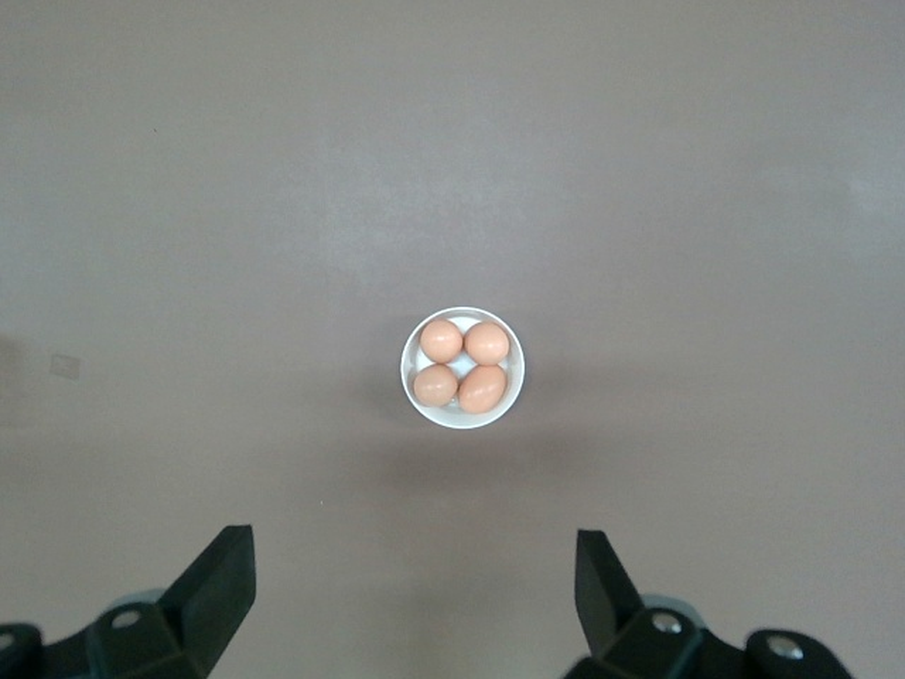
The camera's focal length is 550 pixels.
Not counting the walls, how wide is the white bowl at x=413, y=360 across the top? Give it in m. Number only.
0.11
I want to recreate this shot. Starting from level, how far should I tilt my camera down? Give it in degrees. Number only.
83
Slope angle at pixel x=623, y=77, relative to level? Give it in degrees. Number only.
0
